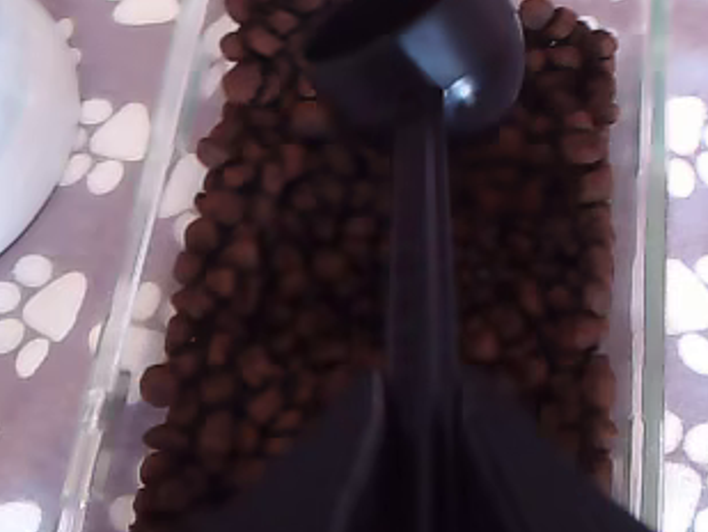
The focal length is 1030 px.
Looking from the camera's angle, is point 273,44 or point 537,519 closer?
point 537,519

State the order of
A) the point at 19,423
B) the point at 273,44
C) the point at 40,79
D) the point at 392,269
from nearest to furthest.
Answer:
the point at 392,269 → the point at 273,44 → the point at 19,423 → the point at 40,79

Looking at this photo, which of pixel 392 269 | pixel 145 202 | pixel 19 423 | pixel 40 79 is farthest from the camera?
pixel 40 79

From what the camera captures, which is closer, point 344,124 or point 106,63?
point 344,124

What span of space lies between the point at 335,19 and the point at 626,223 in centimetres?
9.2

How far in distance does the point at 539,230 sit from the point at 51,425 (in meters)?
0.137

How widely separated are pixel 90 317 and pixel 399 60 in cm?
13.8

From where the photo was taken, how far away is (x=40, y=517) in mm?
271

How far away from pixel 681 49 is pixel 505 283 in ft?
0.346

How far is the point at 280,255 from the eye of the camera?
9.79 inches

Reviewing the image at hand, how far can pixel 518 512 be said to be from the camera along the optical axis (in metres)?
0.095

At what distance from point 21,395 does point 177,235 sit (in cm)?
7.5

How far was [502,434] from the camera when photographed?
11.0cm

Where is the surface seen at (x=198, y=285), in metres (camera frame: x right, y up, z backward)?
(-0.036, -0.004, -0.243)

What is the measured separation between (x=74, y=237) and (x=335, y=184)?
9.0cm

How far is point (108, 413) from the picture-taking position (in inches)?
8.73

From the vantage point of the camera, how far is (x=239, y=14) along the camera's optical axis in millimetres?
261

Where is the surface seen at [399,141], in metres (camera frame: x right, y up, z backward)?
(0.008, 0.022, -0.181)

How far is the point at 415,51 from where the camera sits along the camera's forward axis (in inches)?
7.56

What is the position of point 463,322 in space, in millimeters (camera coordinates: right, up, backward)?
(26, -13, -241)

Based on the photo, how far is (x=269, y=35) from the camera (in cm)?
26.0

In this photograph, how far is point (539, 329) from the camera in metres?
0.236

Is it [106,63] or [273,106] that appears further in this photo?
[106,63]
